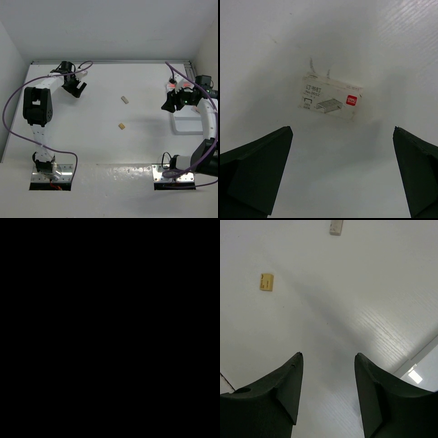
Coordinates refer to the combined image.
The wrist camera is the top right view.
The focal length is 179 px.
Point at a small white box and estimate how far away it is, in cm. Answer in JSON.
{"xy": [331, 97], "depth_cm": 15.7}
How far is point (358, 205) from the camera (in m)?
0.23
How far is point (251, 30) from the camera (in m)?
0.15
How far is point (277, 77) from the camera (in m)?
0.17
